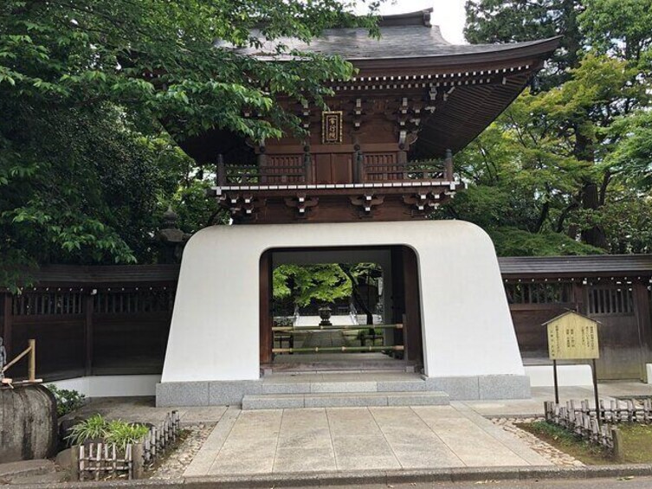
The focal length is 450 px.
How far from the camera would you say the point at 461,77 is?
28.0 ft

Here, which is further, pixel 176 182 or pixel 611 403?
pixel 176 182

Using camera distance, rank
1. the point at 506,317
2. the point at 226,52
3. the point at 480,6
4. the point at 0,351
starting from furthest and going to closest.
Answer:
1. the point at 480,6
2. the point at 506,317
3. the point at 226,52
4. the point at 0,351

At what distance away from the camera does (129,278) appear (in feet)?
32.1

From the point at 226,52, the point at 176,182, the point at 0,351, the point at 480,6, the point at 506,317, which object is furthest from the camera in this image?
the point at 480,6

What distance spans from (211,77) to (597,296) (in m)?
9.42

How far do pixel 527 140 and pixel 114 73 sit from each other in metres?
14.8

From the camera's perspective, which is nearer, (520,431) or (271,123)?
(520,431)

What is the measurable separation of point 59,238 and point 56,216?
0.35m

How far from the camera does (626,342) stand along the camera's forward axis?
10264 millimetres

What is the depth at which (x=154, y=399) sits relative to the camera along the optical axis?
9332mm

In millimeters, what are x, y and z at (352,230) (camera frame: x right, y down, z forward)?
(541, -283, 9171)

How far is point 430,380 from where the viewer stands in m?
8.66

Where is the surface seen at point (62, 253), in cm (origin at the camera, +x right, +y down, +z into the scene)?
(-559, 18, 932)

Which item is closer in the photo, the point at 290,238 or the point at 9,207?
the point at 9,207

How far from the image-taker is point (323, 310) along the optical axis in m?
21.4

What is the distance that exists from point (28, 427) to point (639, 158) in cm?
1124

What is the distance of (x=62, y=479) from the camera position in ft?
16.7

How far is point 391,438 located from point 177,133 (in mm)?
6344

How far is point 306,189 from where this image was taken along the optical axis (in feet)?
28.9

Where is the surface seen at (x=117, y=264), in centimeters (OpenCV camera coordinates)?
(-488, 47, 1031)

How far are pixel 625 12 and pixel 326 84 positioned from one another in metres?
14.1

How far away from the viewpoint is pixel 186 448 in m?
6.06
